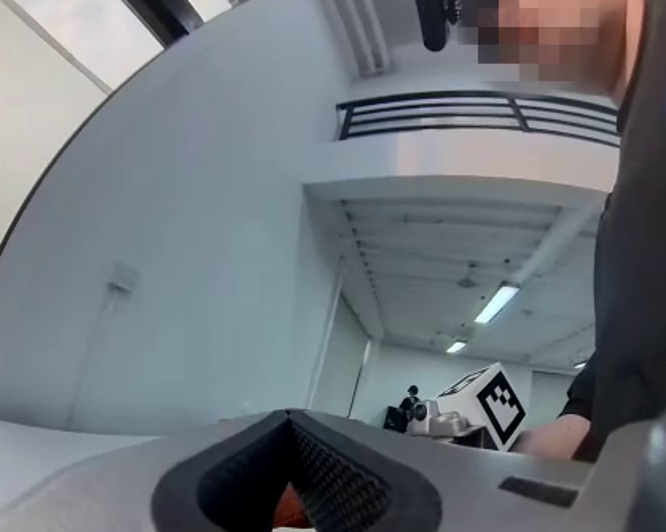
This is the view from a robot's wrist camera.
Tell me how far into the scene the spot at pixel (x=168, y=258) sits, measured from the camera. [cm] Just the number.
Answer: 74.1
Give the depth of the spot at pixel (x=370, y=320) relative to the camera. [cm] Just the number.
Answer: 460.1
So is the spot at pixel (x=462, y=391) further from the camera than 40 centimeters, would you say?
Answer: Nope
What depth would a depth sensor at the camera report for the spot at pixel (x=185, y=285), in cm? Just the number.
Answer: 81.5
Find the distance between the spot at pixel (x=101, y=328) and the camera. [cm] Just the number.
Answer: 49.9
